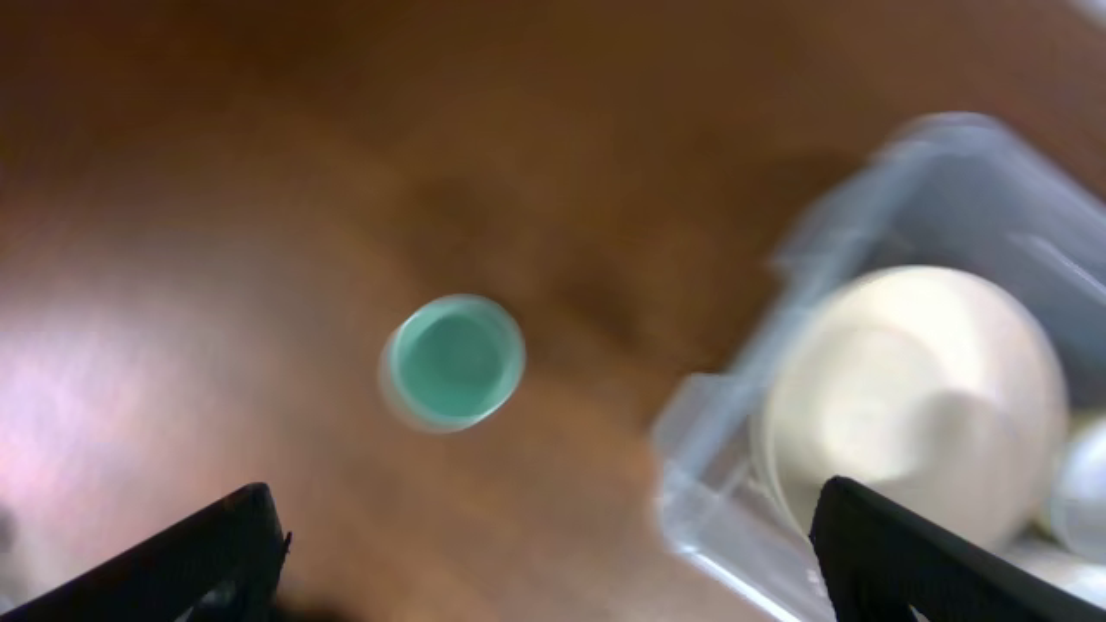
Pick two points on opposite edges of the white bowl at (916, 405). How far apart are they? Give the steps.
Real size ≈ 18.9 cm
Edges: (770, 392), (1064, 415)
Apparent size = √((1064 - 770)² + (415 - 392)²) = 295 px
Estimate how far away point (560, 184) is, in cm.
42.4
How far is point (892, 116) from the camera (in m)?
0.430
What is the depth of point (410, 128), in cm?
41.9
